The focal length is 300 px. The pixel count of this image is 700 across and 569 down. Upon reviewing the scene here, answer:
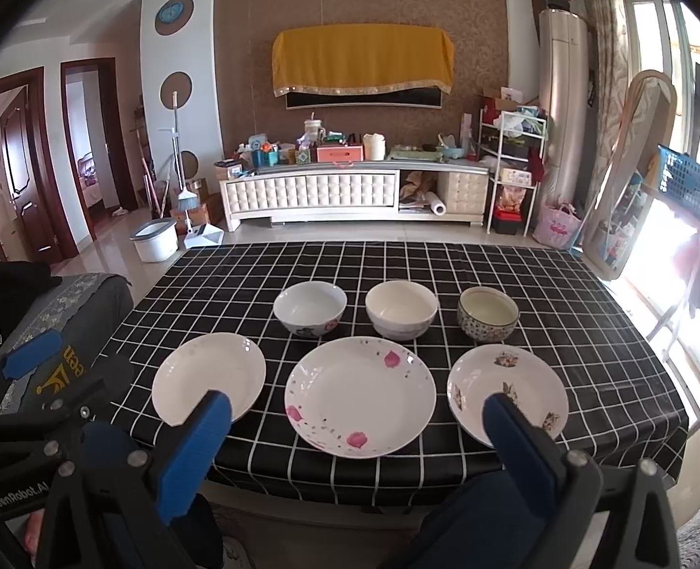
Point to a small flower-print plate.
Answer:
(510, 389)

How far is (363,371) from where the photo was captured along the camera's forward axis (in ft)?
1.263

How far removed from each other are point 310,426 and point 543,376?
311mm

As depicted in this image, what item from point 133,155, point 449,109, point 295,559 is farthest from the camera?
point 133,155

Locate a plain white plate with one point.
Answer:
[209, 378]

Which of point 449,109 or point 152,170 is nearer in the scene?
point 449,109

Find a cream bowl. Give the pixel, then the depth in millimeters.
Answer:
(401, 310), 464 millimeters

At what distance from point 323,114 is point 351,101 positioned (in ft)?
0.669

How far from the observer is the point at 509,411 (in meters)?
0.085

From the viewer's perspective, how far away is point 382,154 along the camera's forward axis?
163.3 cm

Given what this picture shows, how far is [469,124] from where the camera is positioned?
5.556ft

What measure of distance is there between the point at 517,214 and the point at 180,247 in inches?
84.42

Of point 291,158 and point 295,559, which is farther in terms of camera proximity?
point 291,158

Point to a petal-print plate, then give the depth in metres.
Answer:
(360, 396), 0.355 metres

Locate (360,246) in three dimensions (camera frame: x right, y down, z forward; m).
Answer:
(0.024, -0.090, 0.710)

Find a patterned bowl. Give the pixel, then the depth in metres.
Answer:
(487,313), 0.432 metres

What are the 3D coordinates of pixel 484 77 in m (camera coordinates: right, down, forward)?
(0.873, -1.405, 1.509)

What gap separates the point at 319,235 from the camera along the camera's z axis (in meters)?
1.732

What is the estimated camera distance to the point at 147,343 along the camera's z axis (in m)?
0.447

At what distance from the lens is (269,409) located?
13.58 inches

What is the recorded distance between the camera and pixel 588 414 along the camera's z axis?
0.288 meters

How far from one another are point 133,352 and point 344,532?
0.566m
